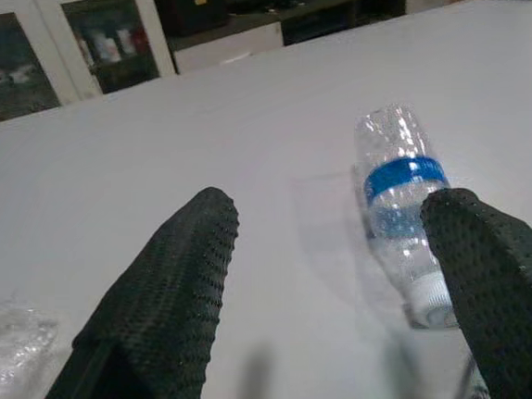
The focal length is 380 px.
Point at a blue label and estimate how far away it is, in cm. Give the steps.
Position in the image: (403, 171)
Endpoints: (364, 186), (441, 167)
Span in pixels = sqrt((441 - 364)^2 + (186 - 167)^2) = 79 px
Physical span ≈ 4.5 cm
Depth = focal length * physical span / span in pixels = 380 * 4.5 / 79 = 21.6 cm
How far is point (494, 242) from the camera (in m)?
0.072
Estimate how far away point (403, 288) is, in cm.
21.0
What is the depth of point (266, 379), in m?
0.179
